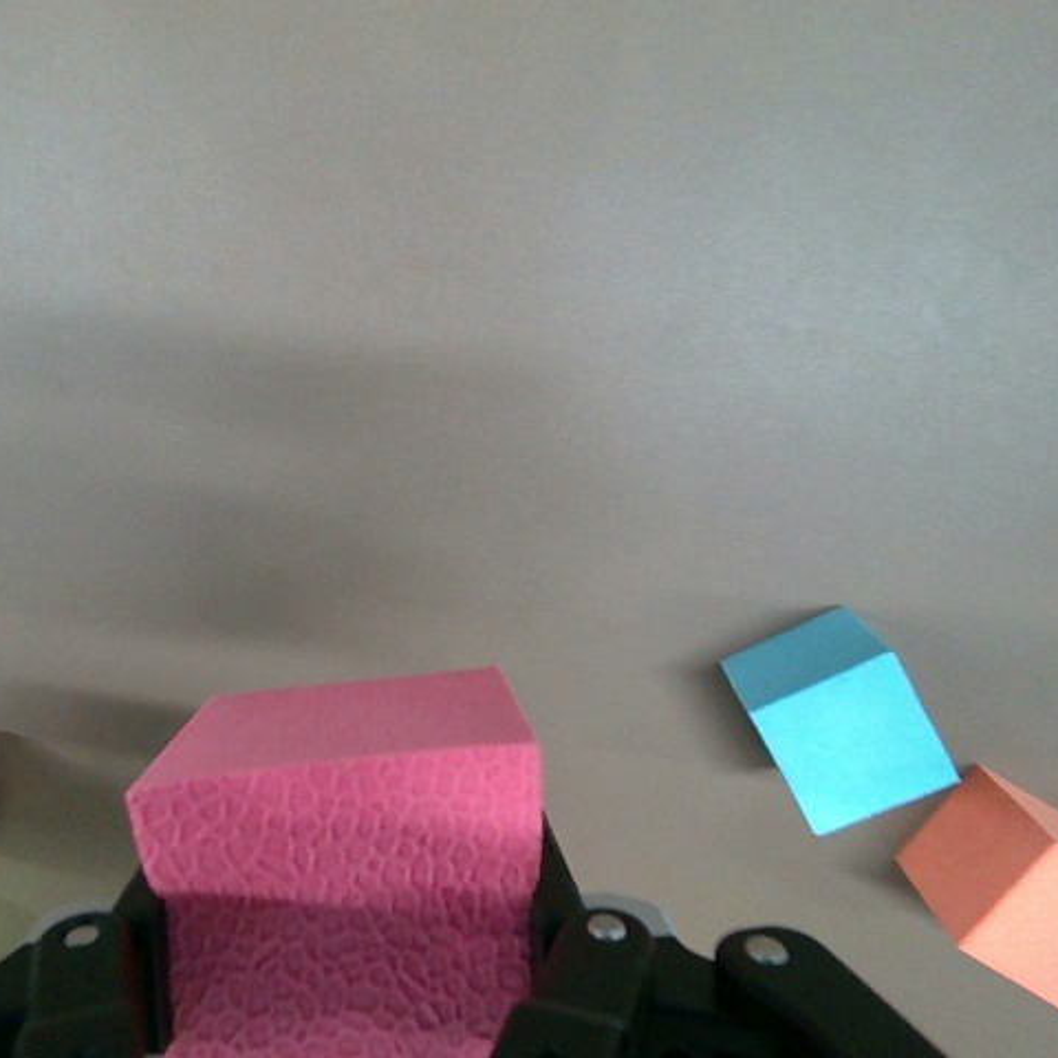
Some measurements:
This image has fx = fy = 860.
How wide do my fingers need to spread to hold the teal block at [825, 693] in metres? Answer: Something like 0.057 metres.
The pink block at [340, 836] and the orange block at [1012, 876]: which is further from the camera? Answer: The orange block is the more distant one.
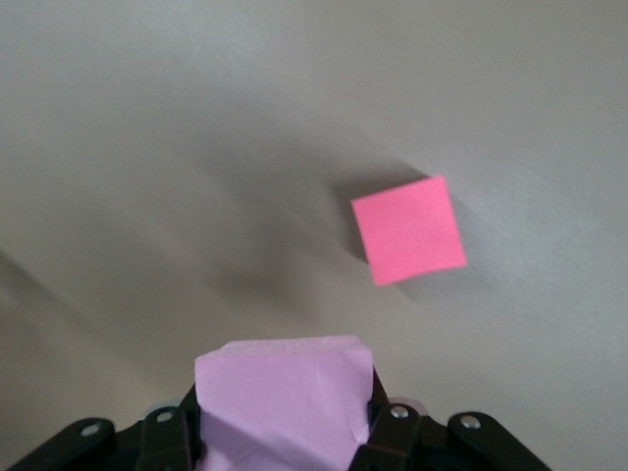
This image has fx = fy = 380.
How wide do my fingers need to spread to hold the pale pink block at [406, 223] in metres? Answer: Something like 0.059 metres.
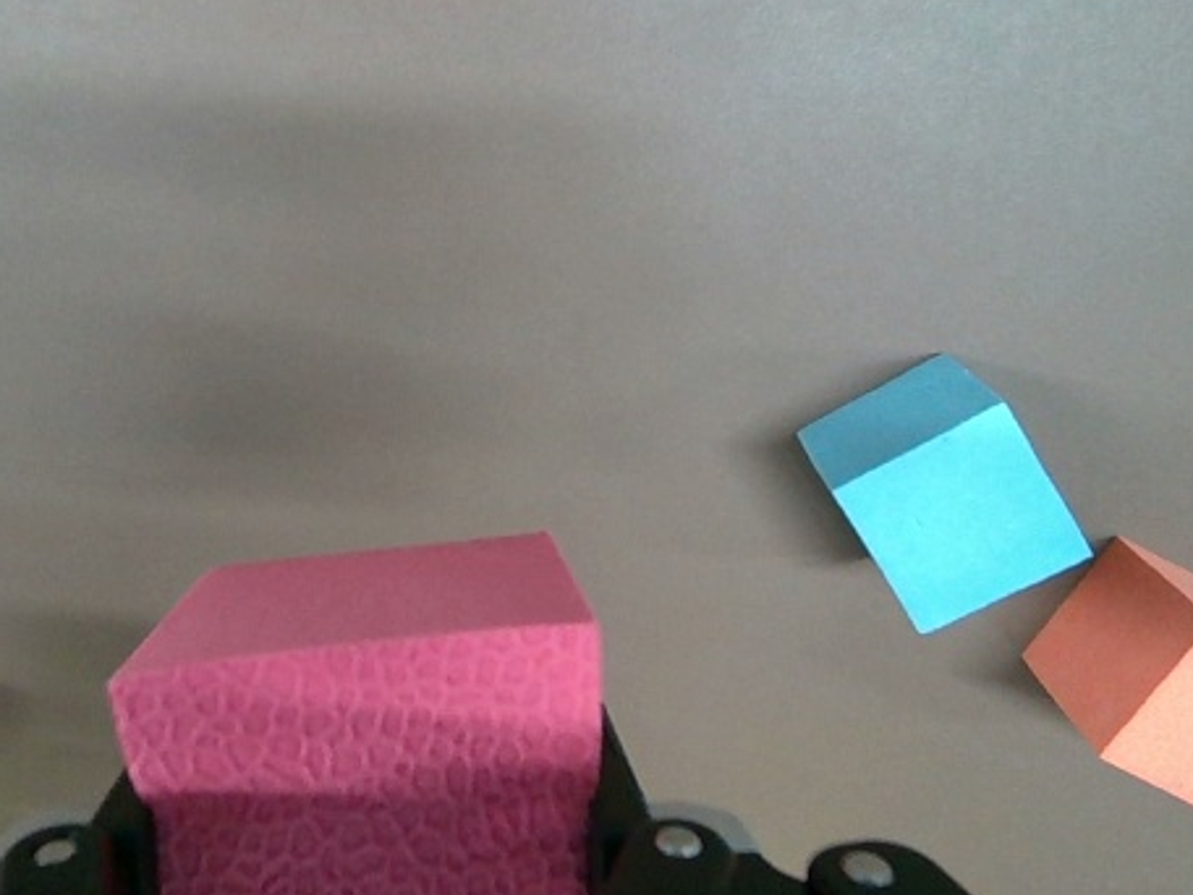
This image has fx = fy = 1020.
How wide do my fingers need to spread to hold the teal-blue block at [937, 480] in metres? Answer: Something like 0.057 metres.
